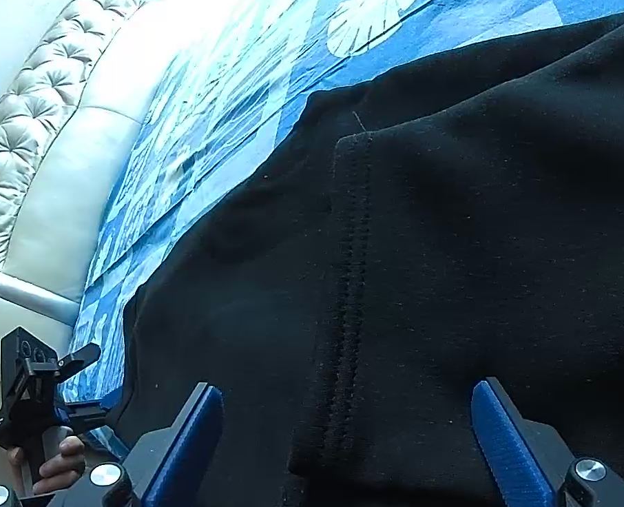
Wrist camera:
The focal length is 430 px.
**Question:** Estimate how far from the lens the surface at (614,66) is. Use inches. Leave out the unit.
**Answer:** 4

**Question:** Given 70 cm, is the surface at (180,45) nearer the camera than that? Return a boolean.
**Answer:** False

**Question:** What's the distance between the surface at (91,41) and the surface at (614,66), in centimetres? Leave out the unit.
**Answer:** 164

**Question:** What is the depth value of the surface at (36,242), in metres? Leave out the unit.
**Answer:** 0.99

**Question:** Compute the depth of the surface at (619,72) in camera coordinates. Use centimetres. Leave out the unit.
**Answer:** 9

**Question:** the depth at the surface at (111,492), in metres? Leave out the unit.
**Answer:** 0.07

